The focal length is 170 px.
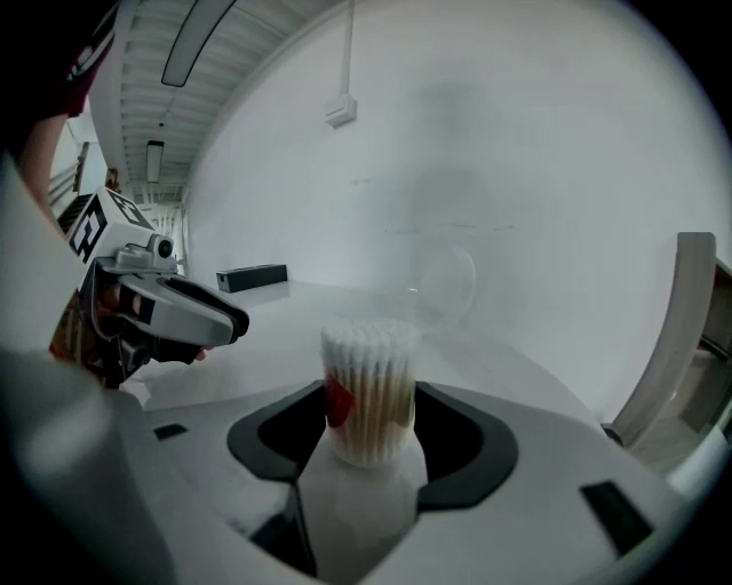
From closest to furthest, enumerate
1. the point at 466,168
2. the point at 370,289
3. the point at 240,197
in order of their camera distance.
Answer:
the point at 466,168, the point at 370,289, the point at 240,197

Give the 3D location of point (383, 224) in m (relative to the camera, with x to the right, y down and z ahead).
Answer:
(0.043, -0.186, 0.432)

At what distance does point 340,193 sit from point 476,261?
41.8 centimetres

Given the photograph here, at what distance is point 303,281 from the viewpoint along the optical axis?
63.1 cm

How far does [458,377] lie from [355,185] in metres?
0.509

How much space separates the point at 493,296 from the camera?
33.9 centimetres

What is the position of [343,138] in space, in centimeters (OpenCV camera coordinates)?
(-7.3, -48.5, 42.4)

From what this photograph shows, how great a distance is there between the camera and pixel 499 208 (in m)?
0.293

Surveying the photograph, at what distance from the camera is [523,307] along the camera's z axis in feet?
1.013

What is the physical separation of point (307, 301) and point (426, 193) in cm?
38.8

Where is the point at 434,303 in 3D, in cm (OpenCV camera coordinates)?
(16.6, 2.0, 41.3)

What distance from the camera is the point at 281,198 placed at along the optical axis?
1.972 feet

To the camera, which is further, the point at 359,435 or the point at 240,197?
the point at 240,197

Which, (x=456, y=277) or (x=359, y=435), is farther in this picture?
(x=456, y=277)

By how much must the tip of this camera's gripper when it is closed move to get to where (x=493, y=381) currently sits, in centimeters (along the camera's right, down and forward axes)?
(14.3, 3.9, 4.5)

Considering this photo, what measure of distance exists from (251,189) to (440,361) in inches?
41.14

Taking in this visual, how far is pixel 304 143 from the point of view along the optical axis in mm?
496

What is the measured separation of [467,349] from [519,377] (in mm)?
77

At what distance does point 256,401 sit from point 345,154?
606 millimetres

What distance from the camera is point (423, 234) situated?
390mm

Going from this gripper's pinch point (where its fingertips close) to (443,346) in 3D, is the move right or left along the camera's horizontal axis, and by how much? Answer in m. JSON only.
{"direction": "right", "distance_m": 0.112}

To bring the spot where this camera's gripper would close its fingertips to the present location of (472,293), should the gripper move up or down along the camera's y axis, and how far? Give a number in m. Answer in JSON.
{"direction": "up", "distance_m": 0.059}

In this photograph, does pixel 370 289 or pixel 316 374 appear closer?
pixel 316 374

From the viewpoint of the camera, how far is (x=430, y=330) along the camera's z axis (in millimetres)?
269

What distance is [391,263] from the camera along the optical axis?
0.447m

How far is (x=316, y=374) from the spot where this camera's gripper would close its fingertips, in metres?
0.085

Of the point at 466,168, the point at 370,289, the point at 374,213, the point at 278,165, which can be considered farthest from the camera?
the point at 278,165
